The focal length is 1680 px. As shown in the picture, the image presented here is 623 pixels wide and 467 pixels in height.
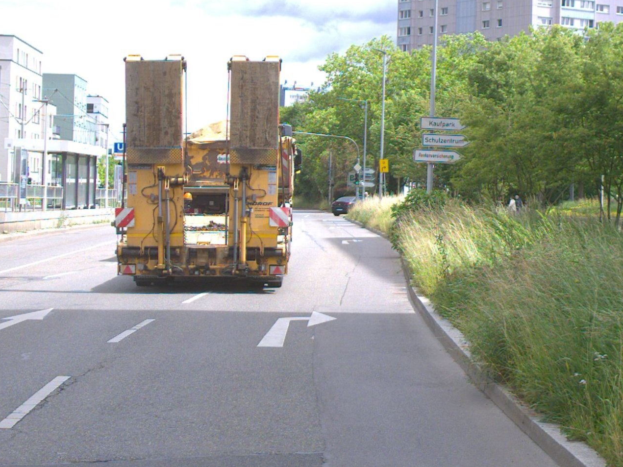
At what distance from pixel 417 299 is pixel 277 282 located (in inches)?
100

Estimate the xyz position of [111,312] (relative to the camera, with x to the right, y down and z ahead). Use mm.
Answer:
(-2483, 975, 20842)

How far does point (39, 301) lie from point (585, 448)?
561 inches

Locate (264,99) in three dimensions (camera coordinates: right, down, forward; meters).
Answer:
(-0.68, -1.92, 24.19)

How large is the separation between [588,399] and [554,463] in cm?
59

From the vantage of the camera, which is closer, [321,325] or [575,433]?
[575,433]

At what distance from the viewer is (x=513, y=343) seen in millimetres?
12224

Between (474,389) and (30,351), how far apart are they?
15.3 ft

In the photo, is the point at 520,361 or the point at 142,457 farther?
the point at 520,361

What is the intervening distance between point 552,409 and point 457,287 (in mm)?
8499

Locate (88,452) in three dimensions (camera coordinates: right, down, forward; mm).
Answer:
(-1309, 1277, 9877)

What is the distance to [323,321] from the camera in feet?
64.8

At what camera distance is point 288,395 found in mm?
12765

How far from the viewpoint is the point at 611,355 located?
10.0 meters

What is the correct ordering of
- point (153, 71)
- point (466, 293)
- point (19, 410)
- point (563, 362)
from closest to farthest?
point (563, 362) < point (19, 410) < point (466, 293) < point (153, 71)

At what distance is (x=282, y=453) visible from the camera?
32.9 ft

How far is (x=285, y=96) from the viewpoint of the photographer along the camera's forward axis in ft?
79.3

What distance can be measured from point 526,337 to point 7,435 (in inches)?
152

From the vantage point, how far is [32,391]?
41.5ft

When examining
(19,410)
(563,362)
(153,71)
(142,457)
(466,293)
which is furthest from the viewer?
(153,71)

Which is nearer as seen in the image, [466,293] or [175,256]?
[466,293]

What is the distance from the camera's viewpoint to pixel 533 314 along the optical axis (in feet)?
40.6

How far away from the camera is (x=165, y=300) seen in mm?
23175
